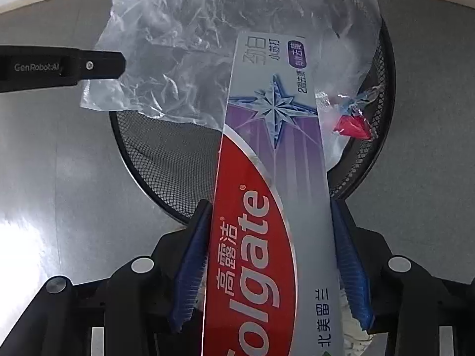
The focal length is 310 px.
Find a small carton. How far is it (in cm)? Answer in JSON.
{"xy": [272, 333], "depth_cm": 7.7}
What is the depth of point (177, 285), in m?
0.069
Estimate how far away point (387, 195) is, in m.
0.436
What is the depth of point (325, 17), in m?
0.177
